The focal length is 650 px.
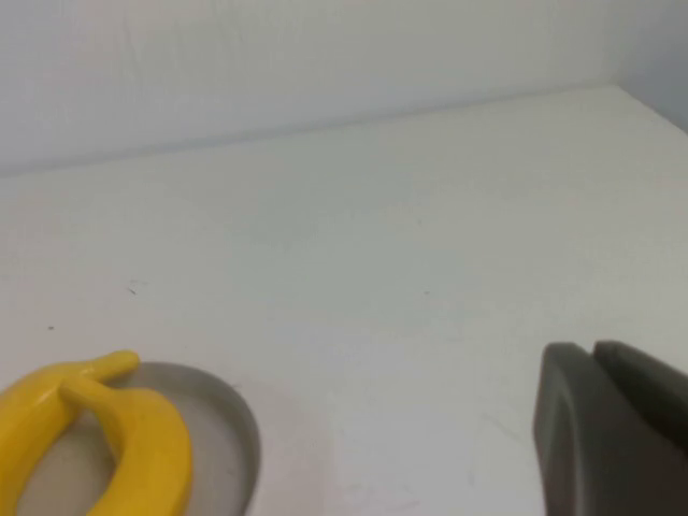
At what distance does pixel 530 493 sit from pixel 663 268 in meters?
0.22

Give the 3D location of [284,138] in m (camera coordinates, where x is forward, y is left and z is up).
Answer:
(0.748, 0.066, 0.154)

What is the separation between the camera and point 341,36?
671mm

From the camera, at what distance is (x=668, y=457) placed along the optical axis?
80 mm

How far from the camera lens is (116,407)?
13.10 inches

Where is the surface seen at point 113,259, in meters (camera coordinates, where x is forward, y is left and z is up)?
(0.552, 0.193, 0.010)

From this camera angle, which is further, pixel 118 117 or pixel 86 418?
pixel 118 117

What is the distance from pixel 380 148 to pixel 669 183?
28.3 centimetres

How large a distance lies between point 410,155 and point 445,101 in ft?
0.35

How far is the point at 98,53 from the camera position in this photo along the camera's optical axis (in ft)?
2.19

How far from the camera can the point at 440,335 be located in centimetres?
40.9

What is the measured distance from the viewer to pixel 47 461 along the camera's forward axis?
351mm

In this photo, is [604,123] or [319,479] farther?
[604,123]

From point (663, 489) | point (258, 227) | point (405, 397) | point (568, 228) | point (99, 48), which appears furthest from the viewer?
point (99, 48)

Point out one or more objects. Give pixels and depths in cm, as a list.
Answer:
- grey-blue plate [233,430]: 35.0 cm
- banana [134,434]: 30.6 cm

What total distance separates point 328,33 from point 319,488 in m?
0.49

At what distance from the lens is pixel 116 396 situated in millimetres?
345

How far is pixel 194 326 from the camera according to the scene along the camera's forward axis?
45.1 centimetres
